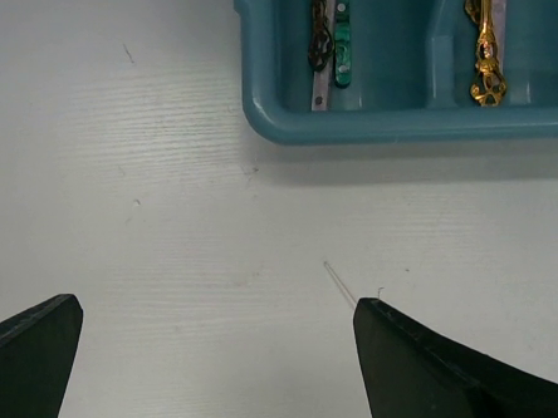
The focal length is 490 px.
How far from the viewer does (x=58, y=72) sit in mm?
380

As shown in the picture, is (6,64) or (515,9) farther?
(515,9)

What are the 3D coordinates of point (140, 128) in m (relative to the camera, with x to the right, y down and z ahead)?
(-0.109, -0.063, 0.384)

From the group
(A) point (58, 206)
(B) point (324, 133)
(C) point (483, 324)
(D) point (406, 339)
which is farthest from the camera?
(C) point (483, 324)

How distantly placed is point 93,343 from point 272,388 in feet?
0.48

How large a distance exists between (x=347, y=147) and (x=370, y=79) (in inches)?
2.10

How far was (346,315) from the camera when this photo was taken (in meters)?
0.39

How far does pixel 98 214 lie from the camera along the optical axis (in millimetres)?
377

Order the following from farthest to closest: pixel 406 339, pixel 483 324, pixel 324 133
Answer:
pixel 483 324 > pixel 324 133 > pixel 406 339

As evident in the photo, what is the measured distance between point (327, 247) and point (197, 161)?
0.12m

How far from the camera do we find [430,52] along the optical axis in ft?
1.16

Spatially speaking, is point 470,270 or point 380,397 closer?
point 380,397

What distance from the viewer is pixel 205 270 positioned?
38.3cm

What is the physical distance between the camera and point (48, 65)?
37.9cm

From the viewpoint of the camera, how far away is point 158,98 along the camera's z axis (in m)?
0.39

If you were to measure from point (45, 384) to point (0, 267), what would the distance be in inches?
11.79

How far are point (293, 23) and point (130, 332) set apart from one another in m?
0.27

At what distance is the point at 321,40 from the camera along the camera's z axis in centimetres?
38.0

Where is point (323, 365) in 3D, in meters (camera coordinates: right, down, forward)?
(0.036, 0.126, 0.388)

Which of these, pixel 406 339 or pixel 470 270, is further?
pixel 470 270

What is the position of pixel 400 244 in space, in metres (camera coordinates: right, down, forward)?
(0.096, 0.029, 0.399)

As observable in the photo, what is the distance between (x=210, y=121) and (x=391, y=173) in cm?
14.9

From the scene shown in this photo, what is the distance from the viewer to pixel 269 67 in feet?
0.99
